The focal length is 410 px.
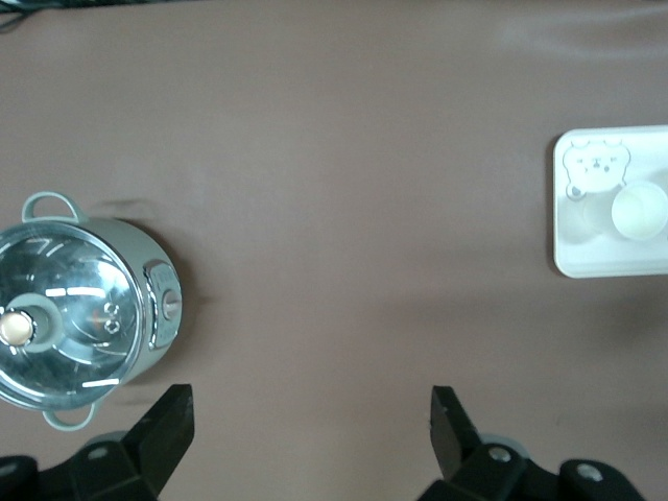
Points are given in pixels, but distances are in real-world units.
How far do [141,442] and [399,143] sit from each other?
22.38 inches

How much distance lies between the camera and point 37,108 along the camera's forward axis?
0.616 meters

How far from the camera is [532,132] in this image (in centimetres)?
61.2

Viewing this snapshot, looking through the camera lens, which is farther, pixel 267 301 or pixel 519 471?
pixel 267 301

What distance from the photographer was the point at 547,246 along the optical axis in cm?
62.5

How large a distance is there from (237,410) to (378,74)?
0.570 m

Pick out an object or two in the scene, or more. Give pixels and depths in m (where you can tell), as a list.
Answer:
- tray (585, 257): 0.620 m
- glass lid (73, 314)

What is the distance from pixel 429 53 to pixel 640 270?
46.5 centimetres

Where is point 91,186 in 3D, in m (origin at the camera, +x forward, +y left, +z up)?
(0.624, 0.382, 0.107)

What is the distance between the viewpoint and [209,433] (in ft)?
2.141

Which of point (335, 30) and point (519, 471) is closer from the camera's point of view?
point (519, 471)

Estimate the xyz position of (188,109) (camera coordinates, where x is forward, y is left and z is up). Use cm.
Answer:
(61.4, 22.7, 22.3)

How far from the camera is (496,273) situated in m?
0.629

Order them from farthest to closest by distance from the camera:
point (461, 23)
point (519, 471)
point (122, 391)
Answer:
1. point (122, 391)
2. point (461, 23)
3. point (519, 471)

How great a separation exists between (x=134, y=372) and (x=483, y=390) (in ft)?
1.702

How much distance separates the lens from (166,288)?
0.547 metres

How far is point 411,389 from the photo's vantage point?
64.3 cm

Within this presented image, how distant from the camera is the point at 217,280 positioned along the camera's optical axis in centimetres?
63.4
